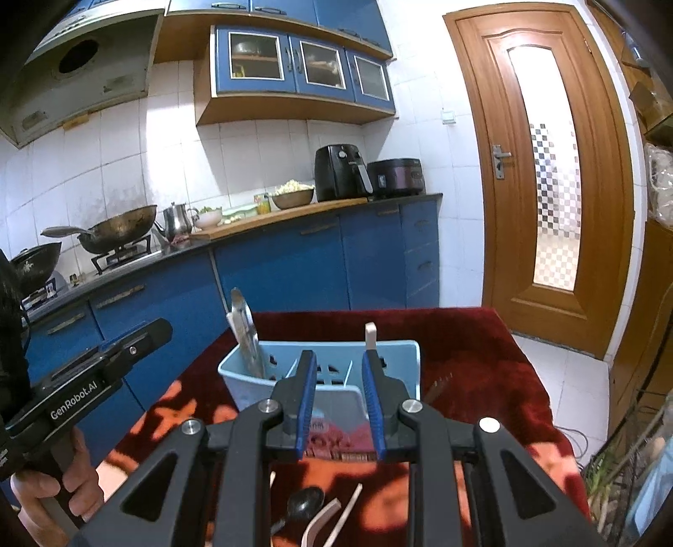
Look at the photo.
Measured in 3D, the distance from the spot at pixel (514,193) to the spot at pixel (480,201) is 0.203 m.
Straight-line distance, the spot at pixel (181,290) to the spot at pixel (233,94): 0.749 m.
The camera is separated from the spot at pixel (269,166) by 1.176 m.
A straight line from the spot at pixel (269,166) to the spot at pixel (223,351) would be 1.055 m long.
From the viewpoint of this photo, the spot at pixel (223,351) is 0.452 m away.
